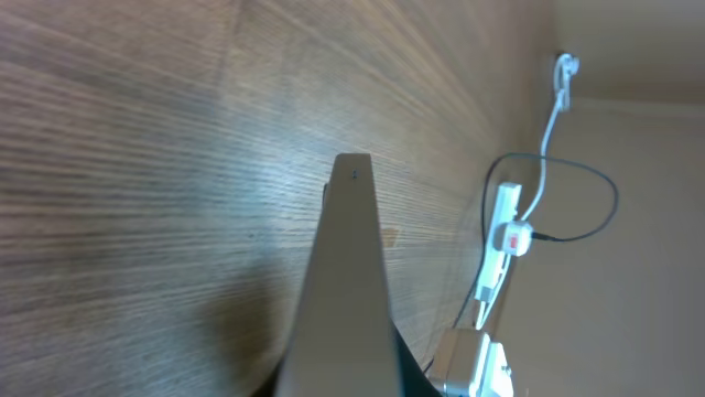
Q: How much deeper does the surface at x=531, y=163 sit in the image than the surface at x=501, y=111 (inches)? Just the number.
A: 10.9
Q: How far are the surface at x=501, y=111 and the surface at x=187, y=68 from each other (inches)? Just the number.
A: 17.4
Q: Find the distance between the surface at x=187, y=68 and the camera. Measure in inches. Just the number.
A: 5.0
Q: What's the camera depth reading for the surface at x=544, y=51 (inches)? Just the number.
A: 23.9
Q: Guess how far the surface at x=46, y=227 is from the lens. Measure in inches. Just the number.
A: 4.1
